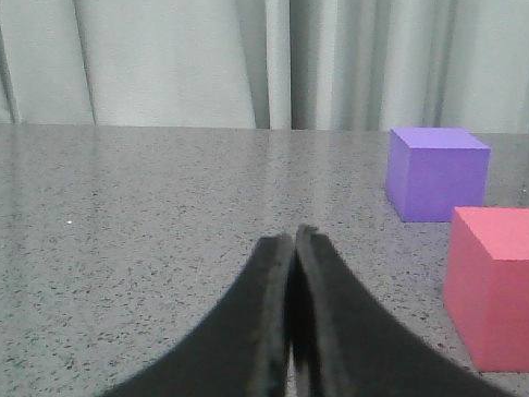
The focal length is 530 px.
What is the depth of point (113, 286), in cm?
31.5
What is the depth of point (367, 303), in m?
0.086
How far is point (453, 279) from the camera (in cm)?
29.1
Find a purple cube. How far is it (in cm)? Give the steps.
Position in the image: (437, 165)
Edge pixels: (386, 174), (486, 174)
Span in the image = 486 − 386 = 100 px
Real span ≈ 8.2 cm
Distance from the camera = focal length × real span ÷ span in the image = 530 × 8.2 ÷ 100 = 43.5 cm
